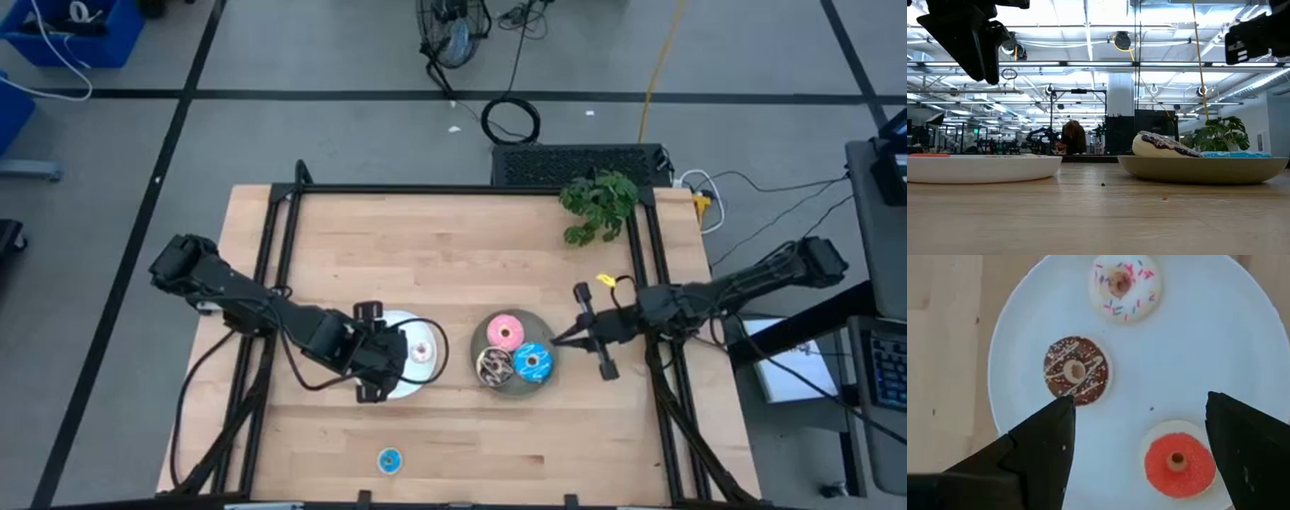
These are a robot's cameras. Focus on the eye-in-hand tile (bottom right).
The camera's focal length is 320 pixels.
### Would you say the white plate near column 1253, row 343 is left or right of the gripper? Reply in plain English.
Relative to the end effector, the white plate near column 1253, row 343 falls on the right.

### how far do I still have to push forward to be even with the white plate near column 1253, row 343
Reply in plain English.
Along the tool axis, the white plate near column 1253, row 343 sits beyond the tool tip by 0.097 m.

